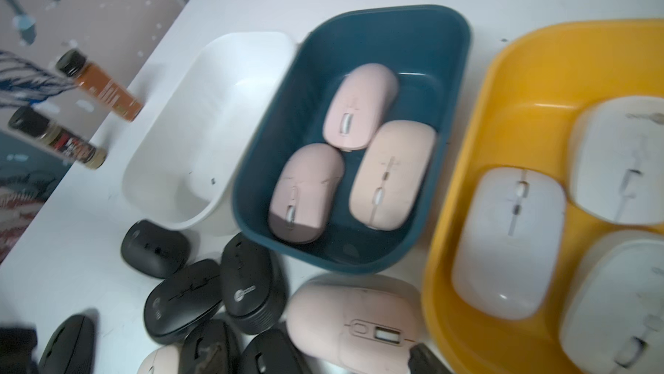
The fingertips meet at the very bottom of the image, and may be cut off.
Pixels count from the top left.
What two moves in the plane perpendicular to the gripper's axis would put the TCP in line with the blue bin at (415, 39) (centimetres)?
Right 9.7 cm, then up 12.4 cm
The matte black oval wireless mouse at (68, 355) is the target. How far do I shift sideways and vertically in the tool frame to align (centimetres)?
Left 27.6 cm, then down 16.2 cm
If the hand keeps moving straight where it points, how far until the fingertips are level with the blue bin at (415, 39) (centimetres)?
Approximately 23.2 cm
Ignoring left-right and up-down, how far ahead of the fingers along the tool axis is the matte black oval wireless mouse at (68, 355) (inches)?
Approximately 4.5 in
